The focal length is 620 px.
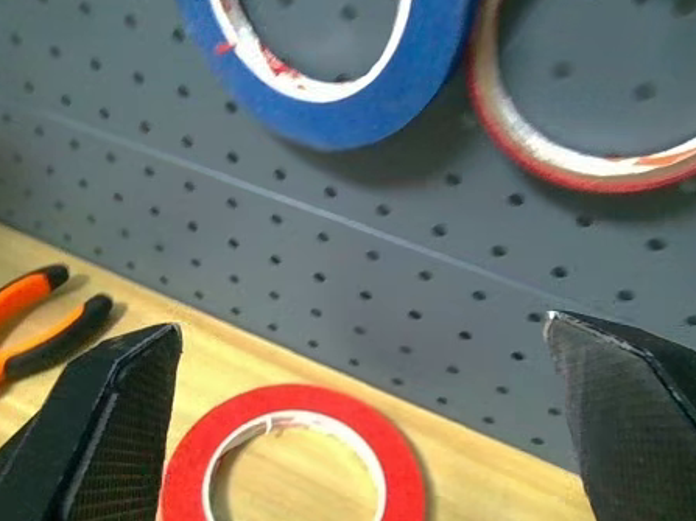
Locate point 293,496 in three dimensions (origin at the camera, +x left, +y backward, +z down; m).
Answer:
(0.025, -0.269, 0.106)

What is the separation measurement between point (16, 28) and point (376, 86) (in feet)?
0.63

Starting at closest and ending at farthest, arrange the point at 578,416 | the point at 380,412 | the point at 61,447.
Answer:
1. the point at 61,447
2. the point at 578,416
3. the point at 380,412

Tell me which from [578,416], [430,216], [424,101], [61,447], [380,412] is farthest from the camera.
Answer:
[380,412]

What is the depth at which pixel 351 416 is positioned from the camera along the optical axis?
0.30m

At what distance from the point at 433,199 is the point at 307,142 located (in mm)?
53

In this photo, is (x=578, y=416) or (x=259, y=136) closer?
(x=578, y=416)

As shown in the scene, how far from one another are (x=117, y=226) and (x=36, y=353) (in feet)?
0.27

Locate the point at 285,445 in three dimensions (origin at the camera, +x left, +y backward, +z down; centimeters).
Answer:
(3.0, -28.8, 8.9)

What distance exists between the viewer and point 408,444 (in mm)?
295

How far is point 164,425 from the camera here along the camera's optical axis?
91mm

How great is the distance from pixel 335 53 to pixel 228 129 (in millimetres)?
66

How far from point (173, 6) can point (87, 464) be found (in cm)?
22.1

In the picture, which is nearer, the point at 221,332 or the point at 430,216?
the point at 430,216

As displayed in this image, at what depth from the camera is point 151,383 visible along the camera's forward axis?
0.09 meters

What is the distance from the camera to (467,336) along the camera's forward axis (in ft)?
0.91

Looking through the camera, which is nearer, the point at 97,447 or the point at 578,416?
the point at 97,447

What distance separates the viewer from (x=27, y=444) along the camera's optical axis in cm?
6.4

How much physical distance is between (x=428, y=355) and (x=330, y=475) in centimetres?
7.3

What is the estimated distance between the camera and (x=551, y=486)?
28.5 centimetres

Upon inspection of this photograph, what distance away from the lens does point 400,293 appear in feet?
0.91

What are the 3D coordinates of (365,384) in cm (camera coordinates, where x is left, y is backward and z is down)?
(-0.9, -32.2, 6.6)

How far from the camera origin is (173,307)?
34.9cm
